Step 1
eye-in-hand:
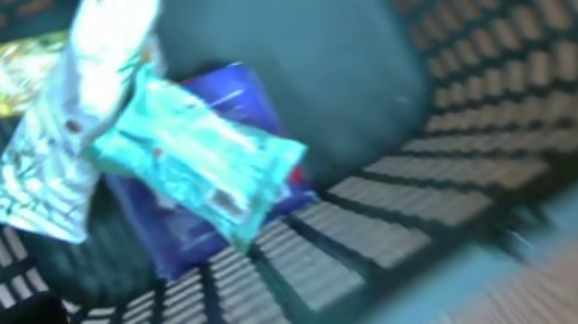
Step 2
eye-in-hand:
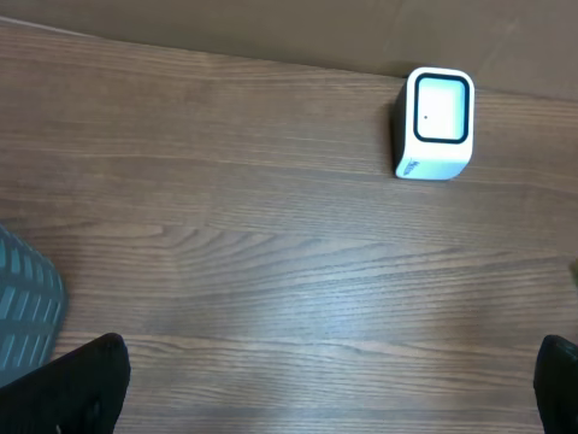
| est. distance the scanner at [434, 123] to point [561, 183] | 0.24m |
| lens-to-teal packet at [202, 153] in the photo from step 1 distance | 0.34m |
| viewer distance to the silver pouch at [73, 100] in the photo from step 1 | 0.33m |
